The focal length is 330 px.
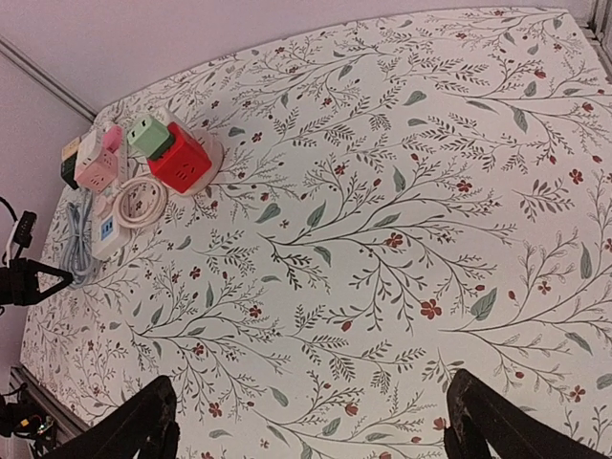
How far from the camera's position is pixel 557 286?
230mm

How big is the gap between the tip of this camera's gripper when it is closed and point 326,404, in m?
0.213

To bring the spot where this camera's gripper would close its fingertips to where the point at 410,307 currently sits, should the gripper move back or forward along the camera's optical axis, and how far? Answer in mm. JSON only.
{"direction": "forward", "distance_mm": 187}

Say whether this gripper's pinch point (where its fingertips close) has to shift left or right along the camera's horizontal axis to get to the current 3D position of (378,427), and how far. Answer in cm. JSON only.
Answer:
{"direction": "right", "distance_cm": 6.2}

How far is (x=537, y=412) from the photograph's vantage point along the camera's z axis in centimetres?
19.8

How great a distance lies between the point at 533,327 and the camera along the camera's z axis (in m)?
0.228

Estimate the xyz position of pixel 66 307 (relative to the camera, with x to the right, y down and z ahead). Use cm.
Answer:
(-46.2, 15.2, 49.5)

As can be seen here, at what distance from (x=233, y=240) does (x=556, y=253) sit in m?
0.349

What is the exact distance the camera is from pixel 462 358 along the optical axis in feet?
0.803

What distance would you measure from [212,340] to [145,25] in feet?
1.932

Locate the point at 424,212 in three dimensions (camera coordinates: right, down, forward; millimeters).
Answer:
(115, -15, 308)

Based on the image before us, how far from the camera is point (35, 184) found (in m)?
0.640

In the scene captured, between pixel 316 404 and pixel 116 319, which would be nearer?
pixel 316 404

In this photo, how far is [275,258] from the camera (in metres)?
0.354

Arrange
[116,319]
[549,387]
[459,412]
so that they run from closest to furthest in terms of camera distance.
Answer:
[459,412] < [549,387] < [116,319]

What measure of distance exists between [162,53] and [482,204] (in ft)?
2.151

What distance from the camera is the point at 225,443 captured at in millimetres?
293

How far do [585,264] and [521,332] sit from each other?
91mm

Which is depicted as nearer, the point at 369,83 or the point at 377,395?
the point at 377,395

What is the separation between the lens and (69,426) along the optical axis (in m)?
0.390

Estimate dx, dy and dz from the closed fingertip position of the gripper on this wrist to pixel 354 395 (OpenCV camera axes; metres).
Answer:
(0.041, 0.099, 0.175)

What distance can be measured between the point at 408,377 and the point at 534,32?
47.7cm

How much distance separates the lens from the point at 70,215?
0.596m

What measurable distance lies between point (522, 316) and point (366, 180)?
210 millimetres

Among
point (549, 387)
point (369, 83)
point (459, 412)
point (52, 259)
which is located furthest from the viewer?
point (52, 259)

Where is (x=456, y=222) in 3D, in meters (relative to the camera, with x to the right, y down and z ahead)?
(0.143, -0.006, 0.291)
